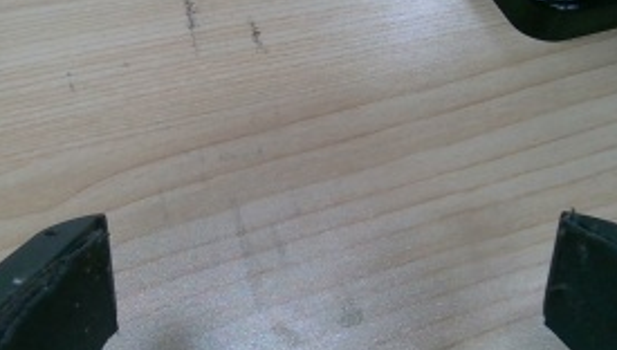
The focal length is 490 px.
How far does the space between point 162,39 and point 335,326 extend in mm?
114

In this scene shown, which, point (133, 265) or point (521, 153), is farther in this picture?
point (521, 153)

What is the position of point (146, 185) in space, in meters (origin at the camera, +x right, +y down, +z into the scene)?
(-0.046, 0.003, 0.136)

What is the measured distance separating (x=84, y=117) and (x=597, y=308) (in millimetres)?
141

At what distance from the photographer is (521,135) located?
14.8 centimetres

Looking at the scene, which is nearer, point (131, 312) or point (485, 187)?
point (131, 312)

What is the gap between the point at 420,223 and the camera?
13.2 centimetres

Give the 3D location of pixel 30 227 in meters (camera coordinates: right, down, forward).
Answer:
(-0.077, 0.014, 0.128)

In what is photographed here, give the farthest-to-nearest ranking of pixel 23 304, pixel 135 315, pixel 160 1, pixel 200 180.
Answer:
pixel 160 1, pixel 200 180, pixel 135 315, pixel 23 304

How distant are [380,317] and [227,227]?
0.046m

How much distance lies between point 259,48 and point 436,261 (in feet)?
0.299

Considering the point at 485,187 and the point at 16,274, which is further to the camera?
the point at 485,187

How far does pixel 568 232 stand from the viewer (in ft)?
0.260

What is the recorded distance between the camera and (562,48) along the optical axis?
16.9cm

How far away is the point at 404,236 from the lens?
0.424ft

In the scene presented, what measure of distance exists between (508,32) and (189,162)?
0.379 ft

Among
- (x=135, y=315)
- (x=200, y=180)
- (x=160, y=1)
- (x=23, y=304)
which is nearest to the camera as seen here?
(x=23, y=304)

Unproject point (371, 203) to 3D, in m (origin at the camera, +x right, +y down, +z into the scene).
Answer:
(0.017, 0.008, 0.135)

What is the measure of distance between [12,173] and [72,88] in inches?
1.37

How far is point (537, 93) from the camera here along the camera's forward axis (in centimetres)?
15.8

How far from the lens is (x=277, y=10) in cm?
17.7

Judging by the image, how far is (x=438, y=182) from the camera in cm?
13.9

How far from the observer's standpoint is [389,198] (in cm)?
13.5
